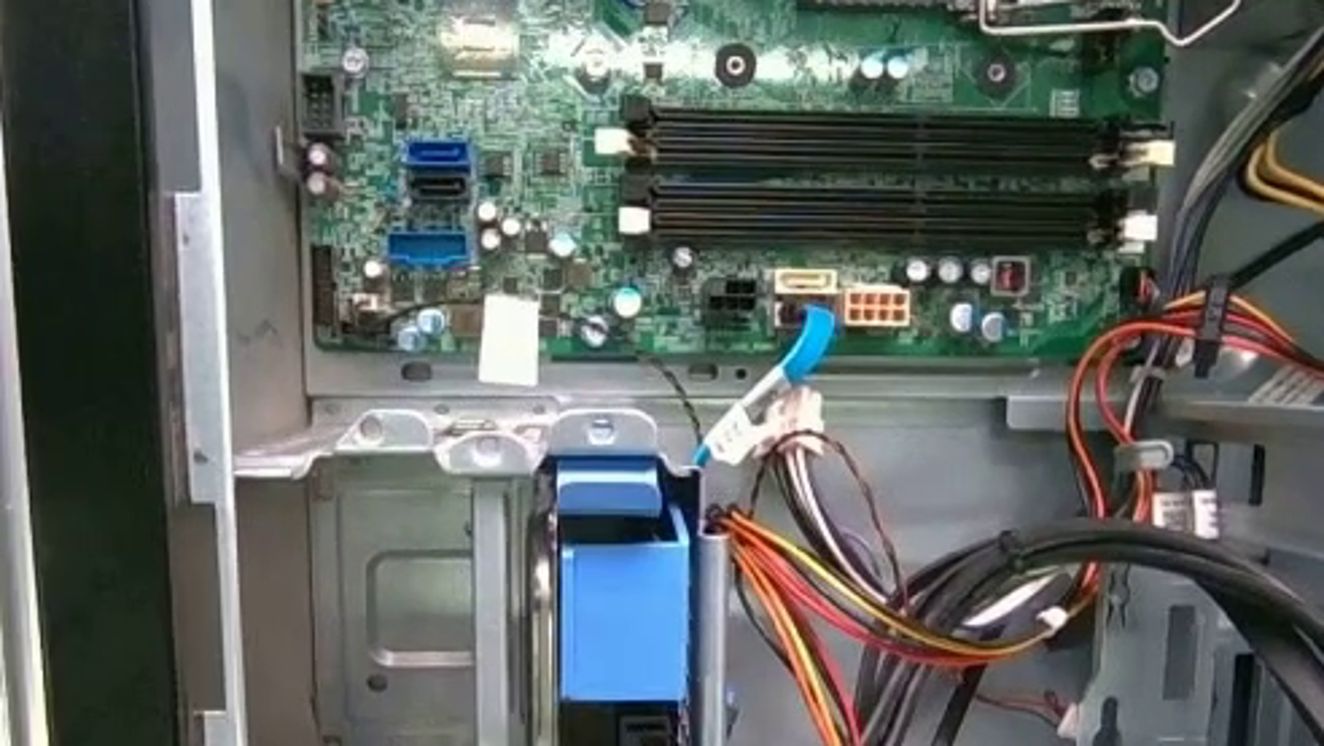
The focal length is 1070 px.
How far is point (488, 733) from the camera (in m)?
0.179
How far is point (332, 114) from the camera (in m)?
0.288
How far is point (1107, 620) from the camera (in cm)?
28.1
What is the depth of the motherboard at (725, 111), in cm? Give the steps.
Physical size ≈ 24.2 cm
Opposite edges: (300, 111), (1158, 111)
Size in pixels = 1158 − 300 = 858 px
Depth = focal length × physical size ÷ size in pixels = 1070 × 24.2 ÷ 858 = 30.2 cm
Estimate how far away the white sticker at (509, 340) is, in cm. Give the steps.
Physical size ≈ 2.2 cm
Opposite edges: (509, 297), (509, 386)
Size in pixels = 386 − 297 = 89 px
Depth = focal length × physical size ÷ size in pixels = 1070 × 2.2 ÷ 89 = 26.4 cm
